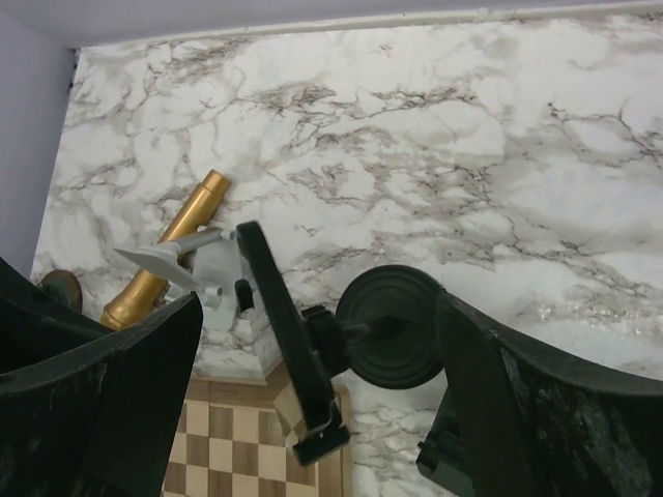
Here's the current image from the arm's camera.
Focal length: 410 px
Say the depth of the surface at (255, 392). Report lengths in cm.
39.8
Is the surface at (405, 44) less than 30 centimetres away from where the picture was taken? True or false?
false
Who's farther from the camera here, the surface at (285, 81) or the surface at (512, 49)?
surface at (285, 81)
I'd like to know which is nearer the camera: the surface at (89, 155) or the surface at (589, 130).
surface at (589, 130)
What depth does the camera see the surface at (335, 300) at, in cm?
40.4
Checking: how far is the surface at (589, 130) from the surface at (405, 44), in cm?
19.2
